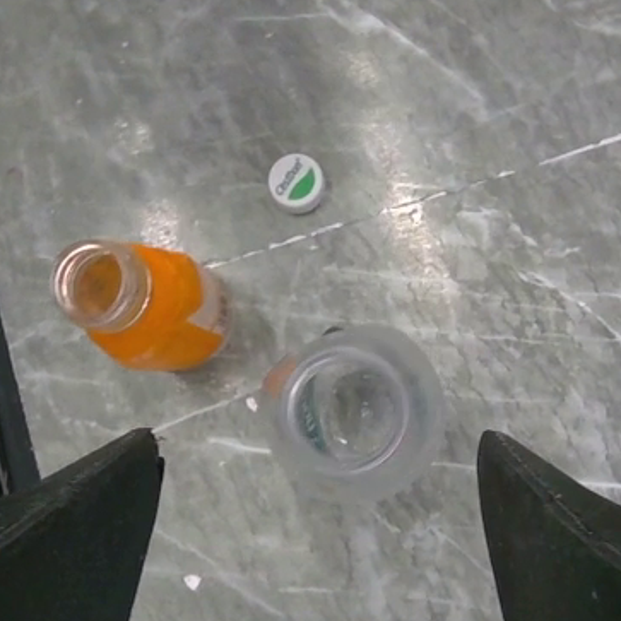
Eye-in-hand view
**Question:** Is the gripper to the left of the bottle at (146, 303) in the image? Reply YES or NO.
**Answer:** NO

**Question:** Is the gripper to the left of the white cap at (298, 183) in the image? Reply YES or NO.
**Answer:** NO

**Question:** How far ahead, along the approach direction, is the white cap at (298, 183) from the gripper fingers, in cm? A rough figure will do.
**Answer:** about 24cm

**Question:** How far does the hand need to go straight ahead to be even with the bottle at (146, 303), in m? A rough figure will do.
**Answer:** about 0.13m

